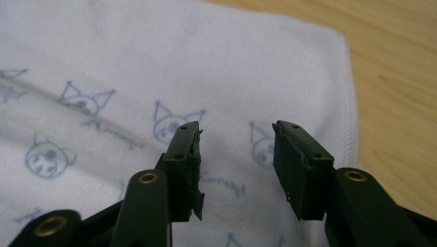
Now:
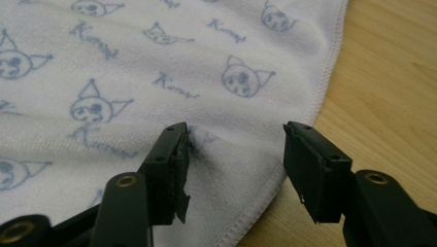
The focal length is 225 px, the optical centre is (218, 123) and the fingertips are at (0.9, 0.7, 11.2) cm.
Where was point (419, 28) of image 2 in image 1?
[389, 35]
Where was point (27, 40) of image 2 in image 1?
out of view
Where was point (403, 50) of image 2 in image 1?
[370, 62]
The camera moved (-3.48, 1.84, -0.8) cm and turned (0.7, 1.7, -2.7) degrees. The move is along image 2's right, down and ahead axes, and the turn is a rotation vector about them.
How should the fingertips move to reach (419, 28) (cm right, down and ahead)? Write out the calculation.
Match in image 1: (389, 35)
Lens distortion: small
Corrected for the turn = (389, 35) rotated by (-0.7, -1.7, 2.7) degrees = (382, 48)
Parallax in x = 382 - 419 = -37 px
Pixels from centre = 382 - 218 = 164 px
Depth = (focal length * move right - pixels from centre * move ahead) / parallax = (225 * (-3.48) - 164 * (-0.8)) / (-37) = (-783 - (-131.2)) / (-37) = -651.8 / (-37) = 17.6 cm
Right of the camera ≈ 15.9 cm
Down from the camera ≈ -7.5 cm
From the fingertips = (right, down, depth) - fingertips = (15.9, -7.5, 17.6) - (0.9, 0.7, 11.2) = (15.0, -8.2, 6.4) cm
Would closing now pinch that exact spot? no
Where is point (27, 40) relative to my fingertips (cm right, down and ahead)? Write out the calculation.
Match in image 1: out of view, so can't triangulate
Depth by eye ≈ 12.2 cm
Right of the camera = (x - centre x) * depth / focal length = (27 - 218) * 12.2 / 225 = -10.4 cm
Down from the camera = (y - centre y) * depth / focal length = (40 - 123) * 12.2 / 225 = -4.5 cm
From the fingertips = (right, down, depth) - fingertips = (-10.4, -4.5, 12.2) - (0.9, 0.7, 11.2) = (-11.3, -5.2, 1.0) cm
Would closing now pinch that exact spot? no
